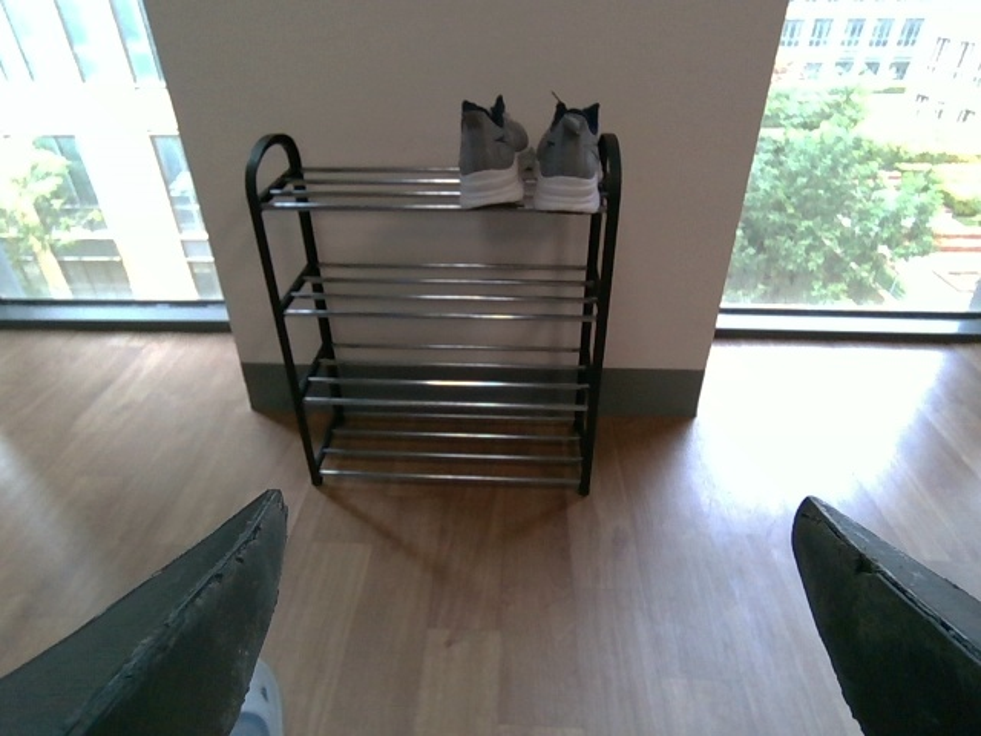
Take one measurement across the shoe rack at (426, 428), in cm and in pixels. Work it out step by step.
Actual size ≈ 52.4 cm
Edges: (433, 167), (433, 480)
Size in the image = 480 − 167 = 313 px
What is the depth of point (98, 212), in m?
1.446
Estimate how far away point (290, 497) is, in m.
1.033
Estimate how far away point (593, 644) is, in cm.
80.9
